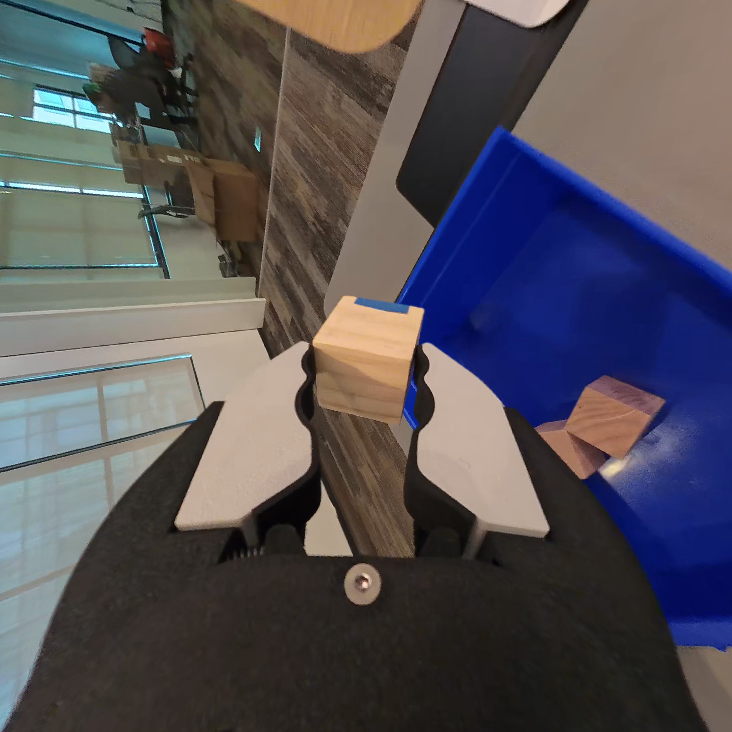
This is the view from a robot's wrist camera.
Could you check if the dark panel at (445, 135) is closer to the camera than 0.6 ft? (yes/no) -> No.
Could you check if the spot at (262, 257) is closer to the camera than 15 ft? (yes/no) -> Yes.
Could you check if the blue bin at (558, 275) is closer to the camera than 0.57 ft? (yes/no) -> No.
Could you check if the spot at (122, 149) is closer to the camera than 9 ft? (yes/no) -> No.
